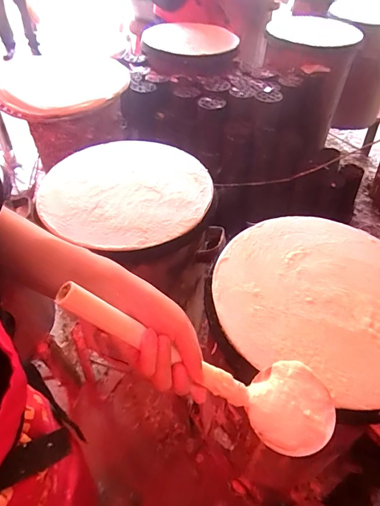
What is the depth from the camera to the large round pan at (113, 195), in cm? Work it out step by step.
Opposite edges: (35, 195), (213, 195)
True span across the line of sight ≈ 38.8 cm
Span in the image = 213 - 35 = 178 px
Focal length ≈ 370 px
Distance = focal length · true span / span in the image = 370 · 38.8 / 178 = 80.7 cm
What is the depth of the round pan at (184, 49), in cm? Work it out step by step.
Opposite edges: (140, 49), (238, 49)
True span across the line of sight ≈ 38.2 cm
Span in the image = 238 - 140 = 98 px
Distance = focal length · true span / span in the image = 370 · 38.2 / 98 = 144.2 cm
